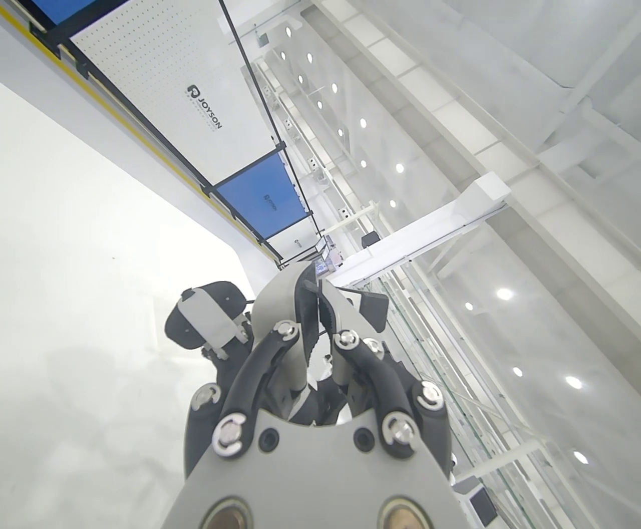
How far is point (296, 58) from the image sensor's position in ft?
15.650

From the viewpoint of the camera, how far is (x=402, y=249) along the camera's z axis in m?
3.300

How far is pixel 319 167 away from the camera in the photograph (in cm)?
498.2

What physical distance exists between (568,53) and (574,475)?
5456 mm

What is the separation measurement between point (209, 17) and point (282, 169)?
40.94 inches

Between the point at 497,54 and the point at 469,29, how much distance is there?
50.9 centimetres

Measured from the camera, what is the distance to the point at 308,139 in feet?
16.447

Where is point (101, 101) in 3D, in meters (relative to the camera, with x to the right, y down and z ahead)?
(-1.201, -0.954, 1.277)

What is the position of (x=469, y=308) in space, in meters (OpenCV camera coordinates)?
(2.917, 0.733, 4.115)

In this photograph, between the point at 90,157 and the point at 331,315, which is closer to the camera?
the point at 331,315

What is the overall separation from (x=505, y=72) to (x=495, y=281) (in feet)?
8.926

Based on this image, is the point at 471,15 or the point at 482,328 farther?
the point at 482,328

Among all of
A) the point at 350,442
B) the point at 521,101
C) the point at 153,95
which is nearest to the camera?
the point at 350,442

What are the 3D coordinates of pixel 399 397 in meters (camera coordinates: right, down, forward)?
(0.026, 0.038, 0.066)

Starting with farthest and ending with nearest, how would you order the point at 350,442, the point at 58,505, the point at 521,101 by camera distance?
the point at 521,101 > the point at 58,505 > the point at 350,442

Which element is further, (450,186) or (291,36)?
(291,36)

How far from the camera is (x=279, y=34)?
4.363 m

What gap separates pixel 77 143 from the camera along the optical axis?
0.321m

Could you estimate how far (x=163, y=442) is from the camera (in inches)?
9.35

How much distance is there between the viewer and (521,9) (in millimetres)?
2319

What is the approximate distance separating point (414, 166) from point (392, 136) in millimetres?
695

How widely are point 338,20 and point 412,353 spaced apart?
6.262 m

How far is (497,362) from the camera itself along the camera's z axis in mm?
3921
